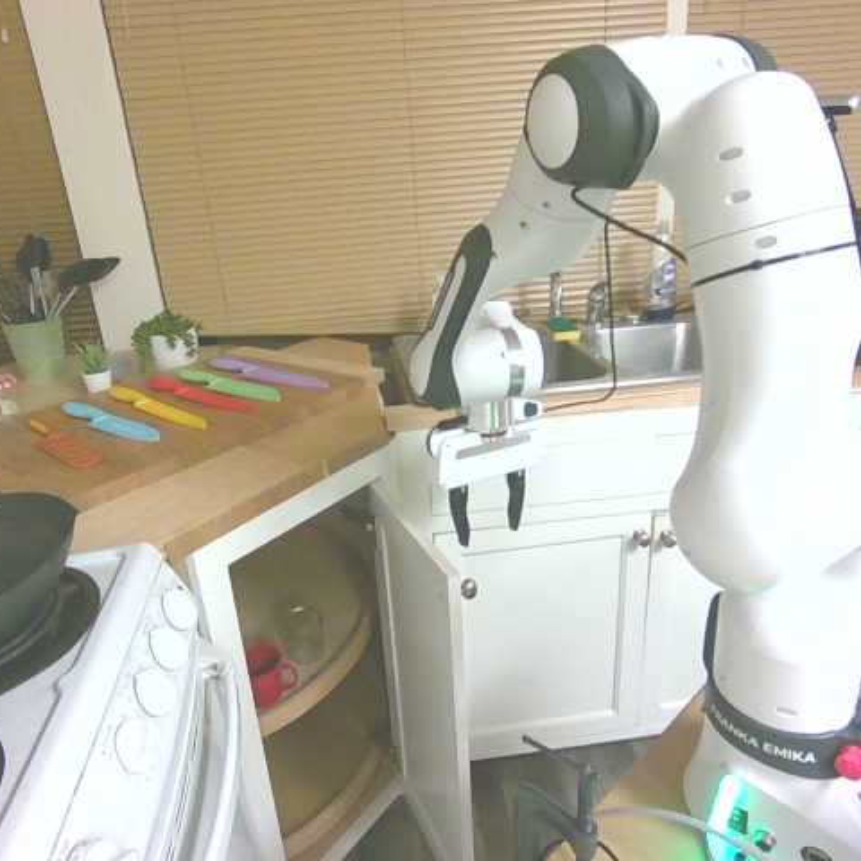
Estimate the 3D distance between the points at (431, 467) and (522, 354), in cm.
21.5
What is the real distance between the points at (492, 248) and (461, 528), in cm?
45.1
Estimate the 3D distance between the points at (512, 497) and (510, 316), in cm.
28.9
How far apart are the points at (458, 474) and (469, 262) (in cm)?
34.2
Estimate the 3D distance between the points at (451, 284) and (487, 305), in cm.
16.4
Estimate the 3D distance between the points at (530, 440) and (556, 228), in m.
0.42
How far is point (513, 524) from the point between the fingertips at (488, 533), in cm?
4.3
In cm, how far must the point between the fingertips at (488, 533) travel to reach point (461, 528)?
5.5
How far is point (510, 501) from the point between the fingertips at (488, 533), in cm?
5.9
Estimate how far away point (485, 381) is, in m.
0.87
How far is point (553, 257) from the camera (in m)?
0.73
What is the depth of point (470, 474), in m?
1.01
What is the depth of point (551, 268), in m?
0.74
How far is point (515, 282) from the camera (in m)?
0.76
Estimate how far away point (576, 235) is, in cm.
70.5
